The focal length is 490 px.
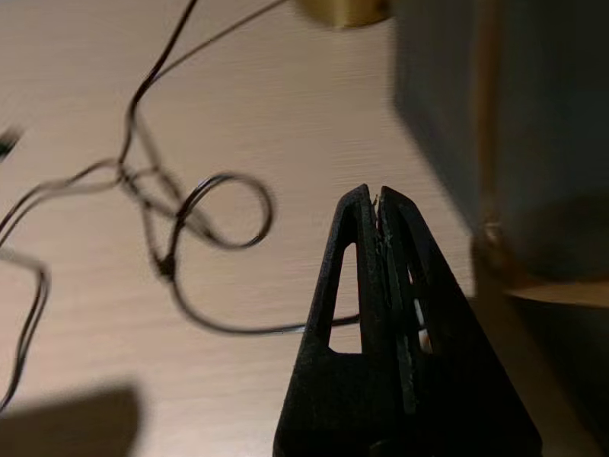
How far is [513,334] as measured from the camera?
332mm

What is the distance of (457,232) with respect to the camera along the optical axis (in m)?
0.367

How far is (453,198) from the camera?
1.225 feet

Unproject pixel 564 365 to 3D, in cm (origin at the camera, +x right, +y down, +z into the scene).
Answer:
(16.5, 8.7, 30.3)

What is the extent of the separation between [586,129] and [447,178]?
0.185 metres

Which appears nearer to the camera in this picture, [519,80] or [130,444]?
[519,80]

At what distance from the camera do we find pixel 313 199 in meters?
0.394

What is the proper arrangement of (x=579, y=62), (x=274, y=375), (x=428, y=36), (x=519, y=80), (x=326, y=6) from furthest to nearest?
(x=326, y=6), (x=274, y=375), (x=428, y=36), (x=519, y=80), (x=579, y=62)

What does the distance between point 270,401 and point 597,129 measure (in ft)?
0.843

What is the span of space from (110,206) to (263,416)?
21.2 centimetres

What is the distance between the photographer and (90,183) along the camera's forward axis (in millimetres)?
428

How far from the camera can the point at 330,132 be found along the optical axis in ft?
1.369

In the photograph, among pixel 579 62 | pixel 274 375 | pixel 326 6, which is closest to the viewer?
pixel 579 62

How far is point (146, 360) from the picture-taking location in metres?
0.359

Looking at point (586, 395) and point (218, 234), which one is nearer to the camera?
point (586, 395)

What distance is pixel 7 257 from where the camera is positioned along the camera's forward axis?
41.0 cm

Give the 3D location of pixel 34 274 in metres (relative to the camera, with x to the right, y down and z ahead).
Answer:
(-0.211, 0.036, 0.400)

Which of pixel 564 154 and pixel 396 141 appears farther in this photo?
pixel 396 141

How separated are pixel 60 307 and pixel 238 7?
1.053 feet

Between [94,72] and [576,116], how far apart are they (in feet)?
1.434

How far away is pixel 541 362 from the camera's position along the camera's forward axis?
1.056ft

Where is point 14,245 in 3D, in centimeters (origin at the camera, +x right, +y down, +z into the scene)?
(-23.4, 1.4, 41.3)

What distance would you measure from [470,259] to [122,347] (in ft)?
0.858
